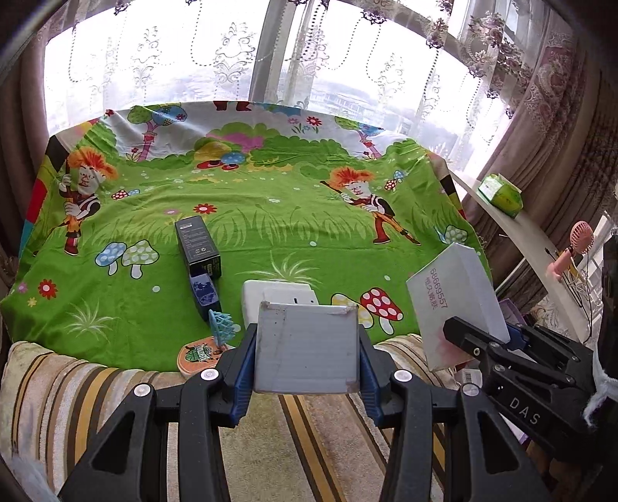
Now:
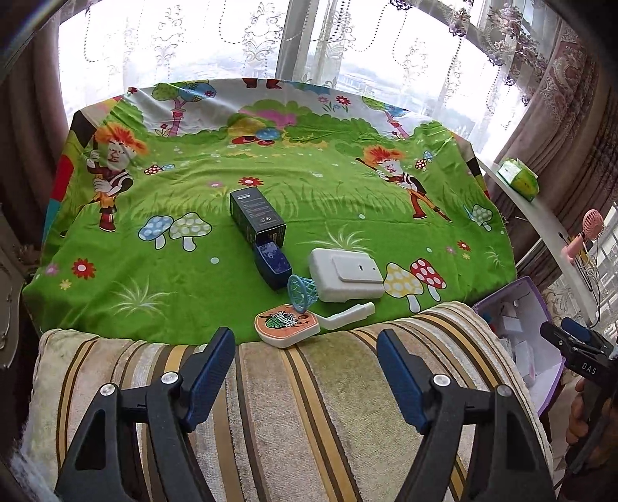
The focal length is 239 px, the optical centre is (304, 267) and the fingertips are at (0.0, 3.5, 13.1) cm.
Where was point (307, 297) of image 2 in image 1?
[219, 334]
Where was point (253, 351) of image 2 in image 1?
[165, 381]
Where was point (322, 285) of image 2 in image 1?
[248, 319]
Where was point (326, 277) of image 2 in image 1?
[253, 310]
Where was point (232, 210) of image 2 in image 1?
[177, 239]
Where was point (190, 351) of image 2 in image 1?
[115, 374]
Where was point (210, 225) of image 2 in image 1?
[158, 254]
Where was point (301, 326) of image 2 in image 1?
[210, 362]
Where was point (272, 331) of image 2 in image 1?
[187, 364]
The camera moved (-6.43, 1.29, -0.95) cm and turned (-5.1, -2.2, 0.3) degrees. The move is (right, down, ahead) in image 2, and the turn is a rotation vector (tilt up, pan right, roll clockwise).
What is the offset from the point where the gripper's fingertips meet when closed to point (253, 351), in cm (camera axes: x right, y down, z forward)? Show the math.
In image 1: (165, 381)
Lens distortion: too large to triangulate
Estimated depth ≈ 16.8 cm
Right of the camera ≈ -3.8 cm
Down from the camera ≈ 6.3 cm
From the fingertips = (right, down, depth) - fingertips = (-3.8, 6.3, 16.8) - (0.0, 3.5, 13.1) = (-3.8, 2.8, 3.7) cm
Between the fingers? no
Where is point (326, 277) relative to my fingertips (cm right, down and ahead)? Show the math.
In image 1: (253, 310)
Lens distortion: small
With the camera's turn undone = (253, 310) rotated by (5.1, 2.2, -0.3) degrees = (263, 288)
Disparity in x = 263 - 326 = -63 px
Pixels from centre = 263 - 304 = -41 px
Depth = (focal length * move right - pixels from centre * move ahead) / disparity = (239 * (-6.43) - (-41) * (-0.95)) / (-63) = (-1536.77 - 38.95) / (-63) = -1575.72 / (-63) = 25.0 cm
Right of the camera = (x - centre x) * depth / focal length = (326 - 304) * 25.0 / 239 = 2.3 cm
Down from the camera = (y - centre y) * depth / focal length = (277 - 267) * 25.0 / 239 = 1.0 cm
From the fingertips = (right, down, depth) - fingertips = (2.3, 1.0, 25.0) - (0.0, 3.5, 13.1) = (2.3, -2.5, 11.9) cm
Between the fingers? no
